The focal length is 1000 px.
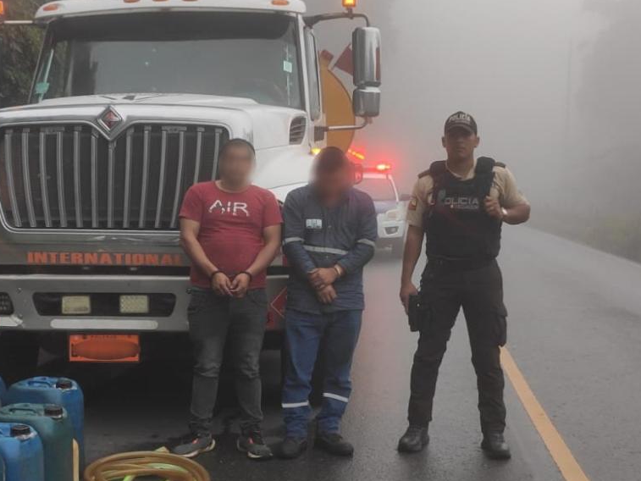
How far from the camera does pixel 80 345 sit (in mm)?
5973

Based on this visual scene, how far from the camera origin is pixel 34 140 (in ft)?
20.2

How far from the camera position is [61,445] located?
14.4 ft

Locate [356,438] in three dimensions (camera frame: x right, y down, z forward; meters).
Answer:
(0.22, 1.22, 6.24)

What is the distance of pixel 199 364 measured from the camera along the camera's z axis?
5.76 m

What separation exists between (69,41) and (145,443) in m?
3.44

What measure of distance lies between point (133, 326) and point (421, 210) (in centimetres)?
184

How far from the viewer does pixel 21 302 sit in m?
5.90

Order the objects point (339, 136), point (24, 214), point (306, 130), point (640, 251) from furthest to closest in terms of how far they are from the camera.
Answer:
point (640, 251)
point (339, 136)
point (306, 130)
point (24, 214)

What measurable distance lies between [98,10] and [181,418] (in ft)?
10.7

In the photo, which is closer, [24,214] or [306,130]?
[24,214]

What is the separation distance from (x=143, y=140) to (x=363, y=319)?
5725 mm

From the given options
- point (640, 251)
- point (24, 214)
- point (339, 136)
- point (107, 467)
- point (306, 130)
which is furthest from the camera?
point (640, 251)

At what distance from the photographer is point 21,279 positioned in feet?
19.3

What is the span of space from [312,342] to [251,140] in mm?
1377

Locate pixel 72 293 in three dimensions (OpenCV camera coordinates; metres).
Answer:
(-1.48, 0.32, 5.91)

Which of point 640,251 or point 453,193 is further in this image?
point 640,251

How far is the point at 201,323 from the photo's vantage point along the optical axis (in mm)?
5713

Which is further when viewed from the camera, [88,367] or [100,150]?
[88,367]

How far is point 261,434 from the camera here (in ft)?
19.4

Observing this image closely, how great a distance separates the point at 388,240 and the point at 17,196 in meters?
13.4

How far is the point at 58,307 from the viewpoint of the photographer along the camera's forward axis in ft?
19.5

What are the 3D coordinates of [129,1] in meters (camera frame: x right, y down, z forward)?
(-1.47, -1.84, 7.60)
